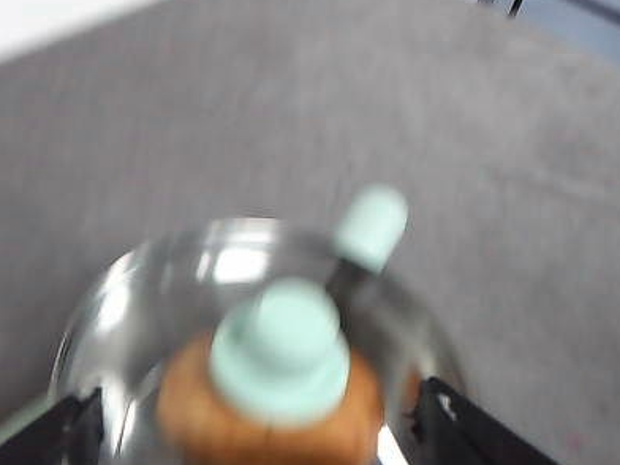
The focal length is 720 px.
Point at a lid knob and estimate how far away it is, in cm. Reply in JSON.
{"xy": [280, 350], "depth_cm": 23.0}
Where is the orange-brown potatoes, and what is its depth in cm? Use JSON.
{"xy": [264, 432], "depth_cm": 25.3}
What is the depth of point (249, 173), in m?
0.559
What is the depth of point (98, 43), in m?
0.644
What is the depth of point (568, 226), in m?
0.576
